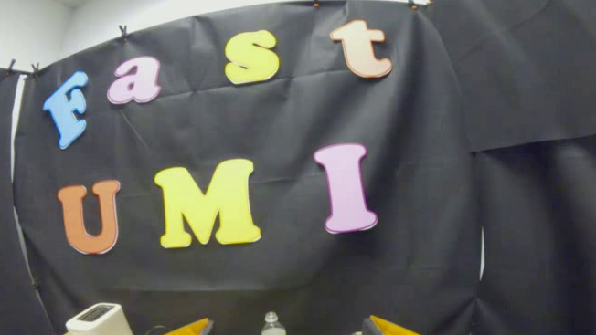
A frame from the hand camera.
- Guess how far pixel 291,264 is from the lens. Reply in plain English.
- About 78 centimetres from the camera.
- Depth of pixel 202,222 from the viewer? Reply in plain English.
- Close to 80 centimetres.
- Find the depth of pixel 97,292. Reply in plain English.
- Approximately 77 centimetres.
- I'd like the distance from the camera to pixel 181,183. Reply in plain English.
- The camera is 81 centimetres from pixel 181,183.
- Camera-to-pixel 56,121 range? Reply in plain English.
- Around 85 centimetres.
- Estimate how far from the lens pixel 321,97 is. Reply in plain English.
- It's roughly 81 centimetres from the lens.
- What is the depth value of pixel 310,24? Reply in plain English.
- 85 centimetres, roughly.
